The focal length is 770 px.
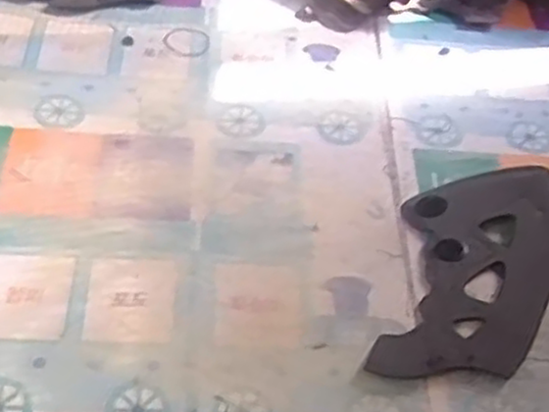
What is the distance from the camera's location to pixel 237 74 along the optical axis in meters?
0.696

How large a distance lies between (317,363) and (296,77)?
0.289m

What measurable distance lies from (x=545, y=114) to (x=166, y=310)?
0.409 meters

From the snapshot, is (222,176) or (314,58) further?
(314,58)

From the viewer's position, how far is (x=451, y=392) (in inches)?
19.90

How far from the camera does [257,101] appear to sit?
26.65 inches

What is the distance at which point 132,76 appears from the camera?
0.676 m

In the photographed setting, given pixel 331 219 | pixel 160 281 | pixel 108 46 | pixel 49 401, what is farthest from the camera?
pixel 108 46

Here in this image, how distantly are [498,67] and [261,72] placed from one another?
9.23 inches

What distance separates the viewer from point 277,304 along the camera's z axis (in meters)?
0.537

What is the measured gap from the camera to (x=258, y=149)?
0.632 meters

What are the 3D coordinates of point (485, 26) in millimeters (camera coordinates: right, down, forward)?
(213, -181, 781)

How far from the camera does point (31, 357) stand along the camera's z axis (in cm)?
48.5

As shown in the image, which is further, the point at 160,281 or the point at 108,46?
the point at 108,46

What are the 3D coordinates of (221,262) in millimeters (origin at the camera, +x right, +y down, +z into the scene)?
(-39, 41, 554)

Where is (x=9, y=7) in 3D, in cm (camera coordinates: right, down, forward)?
(-24.9, -18.7, 71.4)

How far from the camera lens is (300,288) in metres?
0.548

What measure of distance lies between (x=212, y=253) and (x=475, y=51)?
37.5 centimetres

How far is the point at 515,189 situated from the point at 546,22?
30.0cm

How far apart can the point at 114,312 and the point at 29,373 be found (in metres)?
0.068

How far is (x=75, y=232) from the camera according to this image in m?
0.554

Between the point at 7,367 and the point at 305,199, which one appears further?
the point at 305,199

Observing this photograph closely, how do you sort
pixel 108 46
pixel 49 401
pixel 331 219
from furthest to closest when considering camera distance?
pixel 108 46 → pixel 331 219 → pixel 49 401
